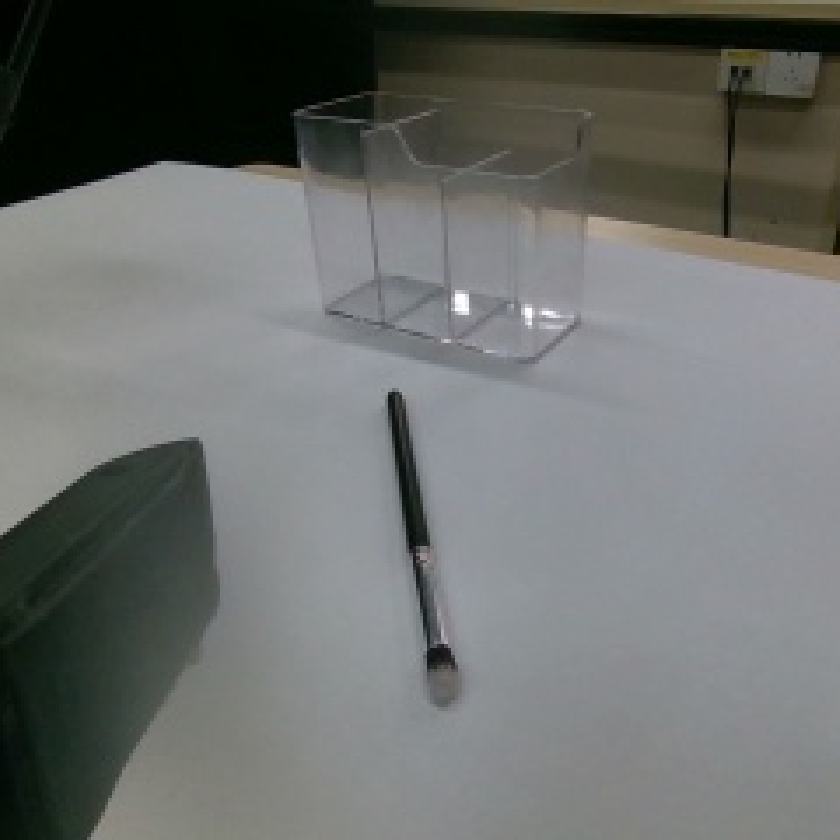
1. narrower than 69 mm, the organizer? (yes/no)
no
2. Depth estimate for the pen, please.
Somewhere near 199 mm.
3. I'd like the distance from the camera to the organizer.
It's 319 mm away.
